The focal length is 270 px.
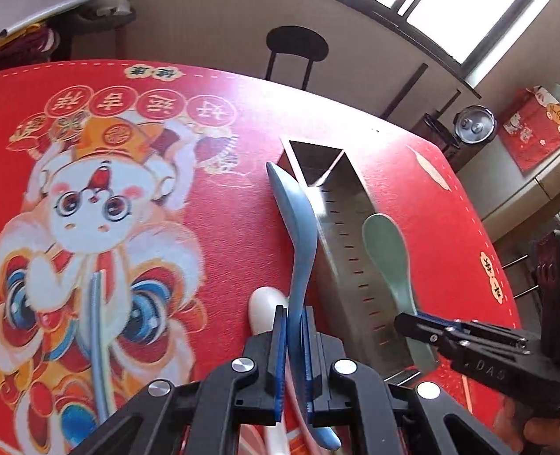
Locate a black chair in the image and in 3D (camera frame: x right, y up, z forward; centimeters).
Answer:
[295,52], at (4.5, 61.1, 80.3)

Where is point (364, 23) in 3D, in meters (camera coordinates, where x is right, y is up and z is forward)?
(0.353, 0.909, 0.908)

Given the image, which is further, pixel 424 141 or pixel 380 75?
pixel 380 75

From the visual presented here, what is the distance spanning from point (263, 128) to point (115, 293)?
0.286 m

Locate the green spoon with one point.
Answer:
(387, 250)

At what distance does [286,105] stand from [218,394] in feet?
1.470

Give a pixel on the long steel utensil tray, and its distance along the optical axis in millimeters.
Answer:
[339, 197], 342 millimeters

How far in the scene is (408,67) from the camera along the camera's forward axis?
1.113 metres

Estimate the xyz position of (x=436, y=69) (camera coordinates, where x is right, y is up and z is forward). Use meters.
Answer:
(0.831, 0.877, 1.115)

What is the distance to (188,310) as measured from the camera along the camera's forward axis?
0.655ft

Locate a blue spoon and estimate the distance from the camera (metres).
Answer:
(295, 219), 0.125 metres

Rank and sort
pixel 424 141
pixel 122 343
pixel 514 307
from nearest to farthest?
pixel 122 343, pixel 514 307, pixel 424 141

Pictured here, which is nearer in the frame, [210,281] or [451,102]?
[210,281]

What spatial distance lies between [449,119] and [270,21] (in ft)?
4.139

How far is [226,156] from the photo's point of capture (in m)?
0.308

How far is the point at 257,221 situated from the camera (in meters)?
0.274

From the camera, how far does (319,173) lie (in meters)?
0.350

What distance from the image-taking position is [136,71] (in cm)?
34.6

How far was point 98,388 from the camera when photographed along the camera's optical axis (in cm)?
13.6

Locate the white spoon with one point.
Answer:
(266, 307)

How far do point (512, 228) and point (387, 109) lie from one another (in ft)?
4.448

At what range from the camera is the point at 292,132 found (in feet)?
1.274
